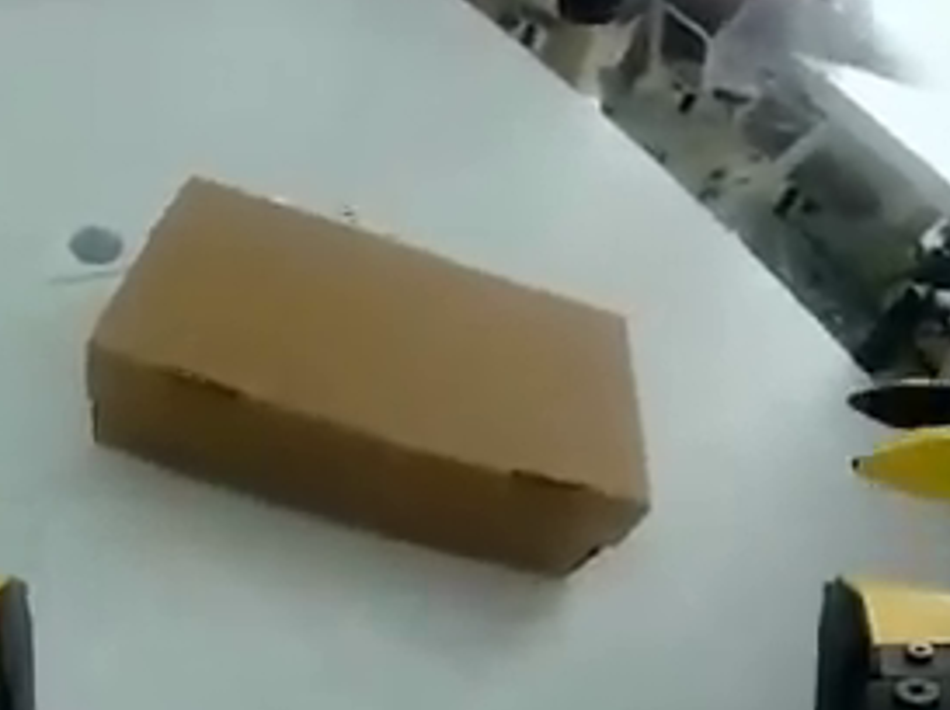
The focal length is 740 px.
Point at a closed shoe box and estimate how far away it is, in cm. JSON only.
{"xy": [367, 370], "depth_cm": 37.6}
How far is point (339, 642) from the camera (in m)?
0.35
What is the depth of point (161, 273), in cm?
38.0
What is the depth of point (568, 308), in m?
0.47
